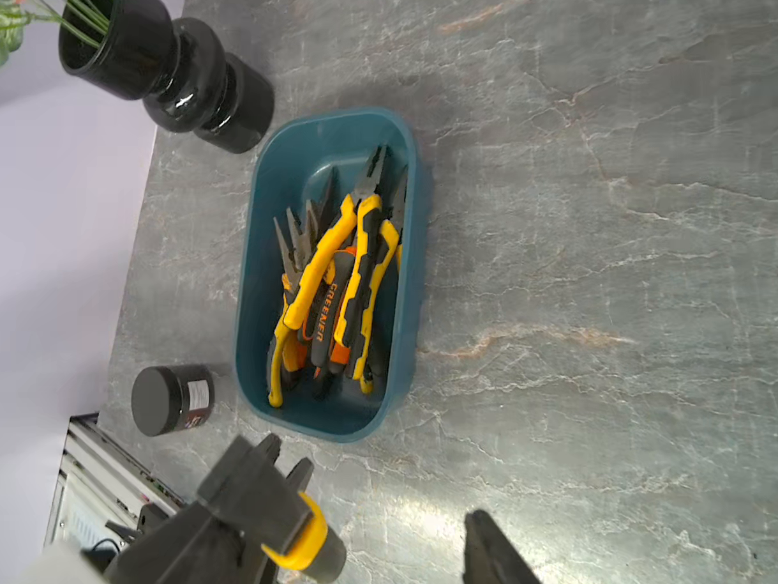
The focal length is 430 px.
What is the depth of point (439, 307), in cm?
35.9
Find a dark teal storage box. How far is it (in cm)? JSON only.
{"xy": [314, 144], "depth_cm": 39.4}
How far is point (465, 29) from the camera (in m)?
0.37
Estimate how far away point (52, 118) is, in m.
0.56
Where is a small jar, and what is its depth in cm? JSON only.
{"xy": [174, 391], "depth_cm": 45.1}
